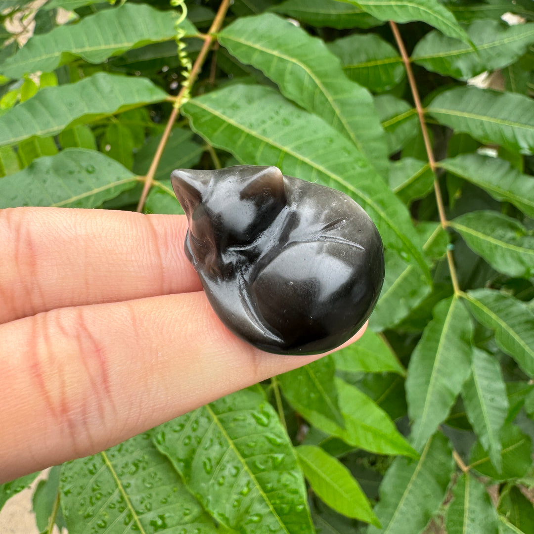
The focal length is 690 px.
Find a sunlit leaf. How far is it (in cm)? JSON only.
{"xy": [300, 153], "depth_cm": 20.0}
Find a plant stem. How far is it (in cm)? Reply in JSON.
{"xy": [427, 146], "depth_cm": 24.9}
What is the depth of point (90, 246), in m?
0.210
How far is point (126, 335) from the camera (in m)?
0.184
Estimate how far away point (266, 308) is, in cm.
17.8
